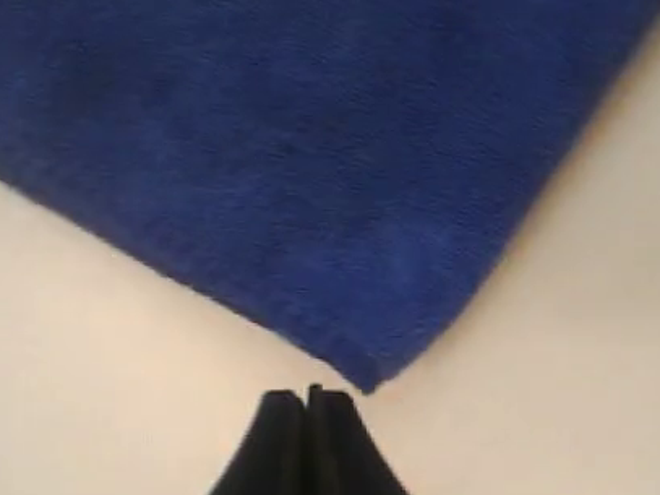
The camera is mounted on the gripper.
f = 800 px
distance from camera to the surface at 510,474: 19.1 centimeters.
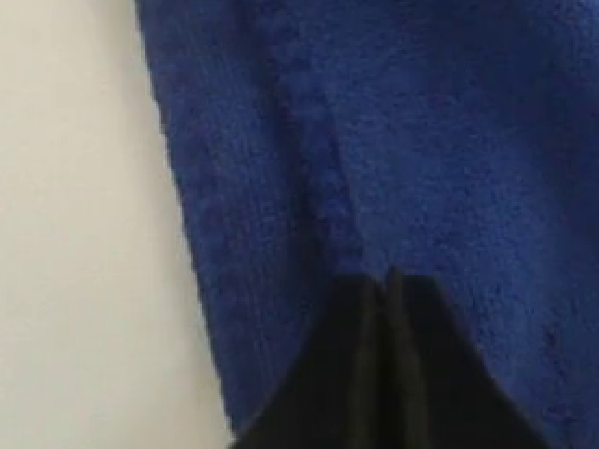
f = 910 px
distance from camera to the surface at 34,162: 12.8 centimeters.
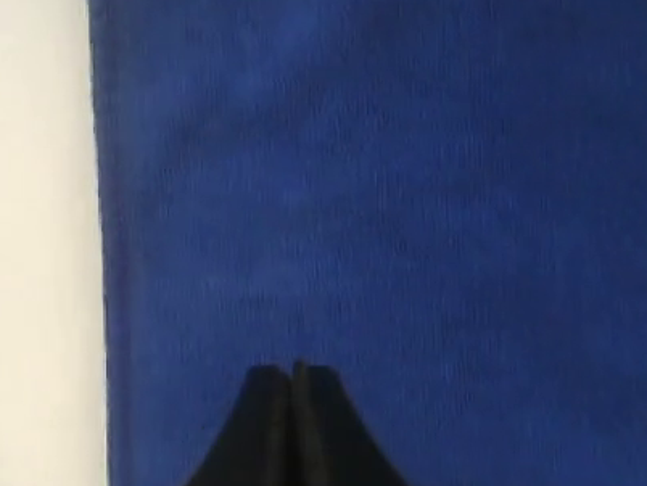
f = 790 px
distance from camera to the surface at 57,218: 18.5 centimeters.
